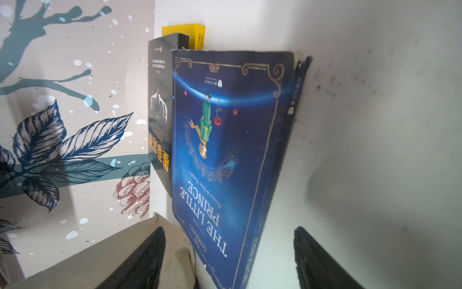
### Between the yellow book at pixel column 195, row 30 and the navy book at pixel column 236, row 90, which lies closer to the gripper fingers?
Options: the yellow book | the navy book
the navy book

### The gripper must shift which way to line up with the dark book at pixel column 161, row 46, left or right?
Options: right | left
left

### Report the distance the dark book at pixel column 161, row 46 lies ahead of the fingertips along the gripper's heading.
Options: 0.09 m | 0.20 m | 0.04 m | 0.02 m
0.20 m

### Up or down relative to the camera picture to get the arm pointing at the dark book at pixel column 161, row 46?
Options: up | down
up

